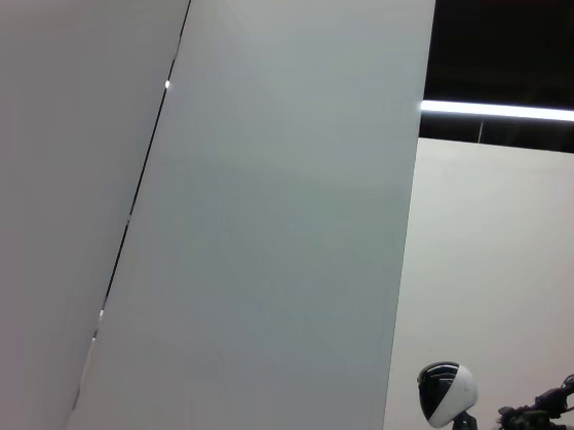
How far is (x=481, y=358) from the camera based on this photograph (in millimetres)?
2816

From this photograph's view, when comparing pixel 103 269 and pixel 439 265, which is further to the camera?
pixel 439 265

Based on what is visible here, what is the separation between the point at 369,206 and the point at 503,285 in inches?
89.00

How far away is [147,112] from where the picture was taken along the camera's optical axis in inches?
37.06

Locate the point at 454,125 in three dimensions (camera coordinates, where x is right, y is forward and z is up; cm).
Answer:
(112.1, 423.3, 60.0)

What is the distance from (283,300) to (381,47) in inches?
17.11

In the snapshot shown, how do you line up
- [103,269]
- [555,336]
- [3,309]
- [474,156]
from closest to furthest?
[3,309], [103,269], [555,336], [474,156]

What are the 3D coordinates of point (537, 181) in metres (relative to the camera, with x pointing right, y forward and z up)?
(1.247, 3.164, 0.169)

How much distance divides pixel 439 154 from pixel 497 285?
0.745 meters

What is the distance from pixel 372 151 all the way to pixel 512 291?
7.380 feet

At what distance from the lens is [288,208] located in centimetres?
90.5

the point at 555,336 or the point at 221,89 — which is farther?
the point at 555,336

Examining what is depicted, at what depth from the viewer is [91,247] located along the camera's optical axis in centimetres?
82.1

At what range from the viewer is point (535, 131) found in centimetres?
417.7

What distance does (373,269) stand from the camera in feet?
2.824

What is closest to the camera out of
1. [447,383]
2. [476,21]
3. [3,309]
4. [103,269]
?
[3,309]

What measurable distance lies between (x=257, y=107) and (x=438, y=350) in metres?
2.150

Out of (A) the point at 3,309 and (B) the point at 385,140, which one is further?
(B) the point at 385,140

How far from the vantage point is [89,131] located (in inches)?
30.36

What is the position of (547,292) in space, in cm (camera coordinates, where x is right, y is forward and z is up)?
(119.8, 292.1, -36.0)

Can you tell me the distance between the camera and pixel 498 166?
321.3 centimetres

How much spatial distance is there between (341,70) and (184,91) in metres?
0.251

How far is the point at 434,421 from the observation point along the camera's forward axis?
6.700 ft
